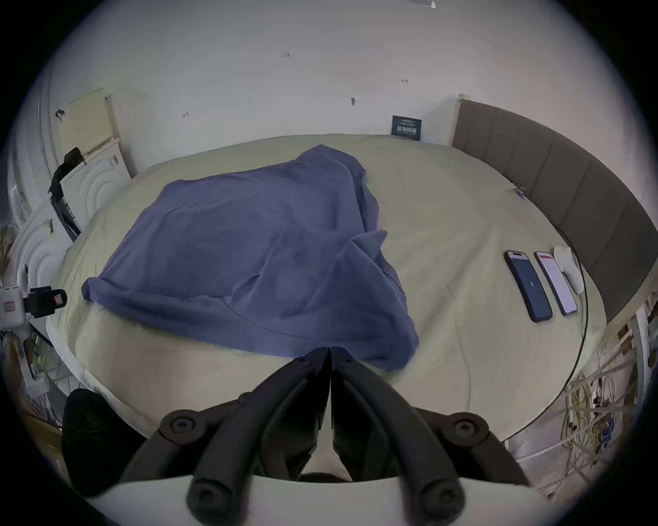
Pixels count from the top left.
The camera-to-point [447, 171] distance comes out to 49.1 centimeters.
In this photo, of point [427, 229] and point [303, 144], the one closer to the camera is point [427, 229].
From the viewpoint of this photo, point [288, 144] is 70.9 centimeters away.
